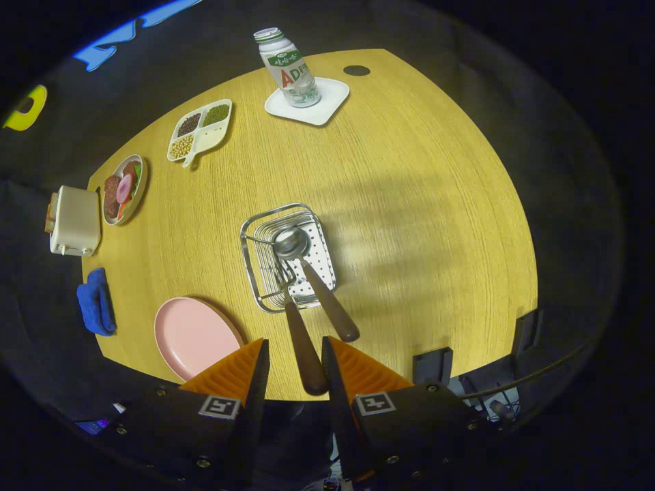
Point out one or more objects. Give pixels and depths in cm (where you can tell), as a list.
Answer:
- blue cloth [95, 301]
- white coaster [325, 106]: 32.3 cm
- pink plate [192, 333]: 30.2 cm
- spoon [290, 243]: 27.5 cm
- toaster [75, 219]
- wire cutlery holder [256, 241]

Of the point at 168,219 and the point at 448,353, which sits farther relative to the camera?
the point at 168,219

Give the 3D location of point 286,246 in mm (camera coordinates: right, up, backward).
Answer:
(-51, -1, -275)

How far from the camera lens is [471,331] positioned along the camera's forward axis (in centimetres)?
24.8

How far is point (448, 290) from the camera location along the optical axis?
0.264 metres

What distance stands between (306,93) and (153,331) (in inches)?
24.12

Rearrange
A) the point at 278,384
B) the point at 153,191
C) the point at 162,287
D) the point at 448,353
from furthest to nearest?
the point at 153,191, the point at 162,287, the point at 278,384, the point at 448,353

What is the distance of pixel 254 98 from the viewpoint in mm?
362

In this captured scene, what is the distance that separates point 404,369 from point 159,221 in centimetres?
53.9

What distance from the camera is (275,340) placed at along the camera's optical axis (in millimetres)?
288

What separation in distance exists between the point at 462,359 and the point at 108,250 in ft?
2.705

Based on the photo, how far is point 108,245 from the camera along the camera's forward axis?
0.368 m

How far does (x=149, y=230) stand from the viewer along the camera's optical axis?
1.161 feet

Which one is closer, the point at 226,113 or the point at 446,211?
the point at 446,211

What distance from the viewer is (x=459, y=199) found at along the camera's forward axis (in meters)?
0.277

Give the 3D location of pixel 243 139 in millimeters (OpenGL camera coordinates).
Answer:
(-150, 233, -349)

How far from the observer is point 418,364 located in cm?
24.5

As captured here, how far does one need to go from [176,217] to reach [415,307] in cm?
44.5
